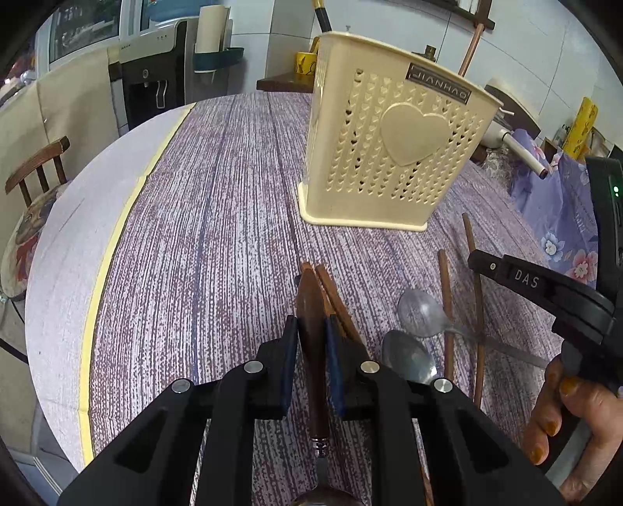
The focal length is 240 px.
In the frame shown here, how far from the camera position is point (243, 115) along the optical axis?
34.8 centimetres

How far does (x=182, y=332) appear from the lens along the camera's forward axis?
0.13m

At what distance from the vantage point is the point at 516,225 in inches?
11.72

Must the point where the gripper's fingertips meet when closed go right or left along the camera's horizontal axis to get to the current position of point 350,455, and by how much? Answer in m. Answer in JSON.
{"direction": "right", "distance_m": 0.022}

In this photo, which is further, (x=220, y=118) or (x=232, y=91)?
(x=232, y=91)

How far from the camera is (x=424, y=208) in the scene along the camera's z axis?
0.671 ft

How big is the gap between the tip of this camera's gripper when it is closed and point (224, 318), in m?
0.06

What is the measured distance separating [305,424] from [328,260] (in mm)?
118

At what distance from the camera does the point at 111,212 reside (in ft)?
0.59

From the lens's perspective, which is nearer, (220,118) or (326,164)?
(326,164)

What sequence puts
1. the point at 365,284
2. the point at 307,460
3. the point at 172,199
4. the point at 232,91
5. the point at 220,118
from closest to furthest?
the point at 307,460, the point at 365,284, the point at 172,199, the point at 220,118, the point at 232,91

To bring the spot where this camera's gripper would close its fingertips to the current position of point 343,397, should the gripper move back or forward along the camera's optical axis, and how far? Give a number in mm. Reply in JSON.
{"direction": "back", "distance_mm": 67}

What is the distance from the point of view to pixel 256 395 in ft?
0.21

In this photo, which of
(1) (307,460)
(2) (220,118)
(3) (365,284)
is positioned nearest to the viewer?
(1) (307,460)

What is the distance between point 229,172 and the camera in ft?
0.78

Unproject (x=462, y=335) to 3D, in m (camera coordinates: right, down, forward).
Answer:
(0.123, 0.060, 0.160)

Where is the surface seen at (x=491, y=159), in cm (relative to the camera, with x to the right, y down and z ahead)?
(58.7, -33.2, 56.3)

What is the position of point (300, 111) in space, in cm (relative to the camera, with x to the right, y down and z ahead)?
(-2.3, -28.8, 39.5)

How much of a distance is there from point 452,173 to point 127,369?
0.936ft

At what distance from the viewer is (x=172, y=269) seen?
0.16 metres

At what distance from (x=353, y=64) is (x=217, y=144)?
9.25 inches

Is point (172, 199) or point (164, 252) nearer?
point (164, 252)

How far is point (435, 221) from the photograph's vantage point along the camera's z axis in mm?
243

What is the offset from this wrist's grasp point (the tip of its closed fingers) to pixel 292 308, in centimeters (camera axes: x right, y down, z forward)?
(-1.3, -0.3, 2.5)

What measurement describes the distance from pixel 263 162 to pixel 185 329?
20.5cm

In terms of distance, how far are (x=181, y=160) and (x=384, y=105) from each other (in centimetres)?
24.2

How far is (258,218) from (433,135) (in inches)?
6.20
